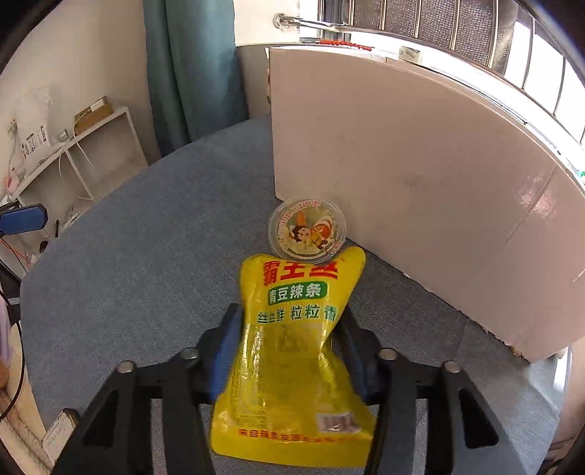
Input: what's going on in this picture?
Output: a dark gripper is reaching toward a shiny yellow packet on a dark grey table, with a small round clear item and a big pale panel behind it.
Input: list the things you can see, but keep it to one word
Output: packet
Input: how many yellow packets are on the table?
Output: just one
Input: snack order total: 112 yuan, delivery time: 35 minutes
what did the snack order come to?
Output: the snack order came to 112 yuan.
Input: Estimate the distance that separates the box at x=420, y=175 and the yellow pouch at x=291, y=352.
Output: My estimate is 3.9 inches.
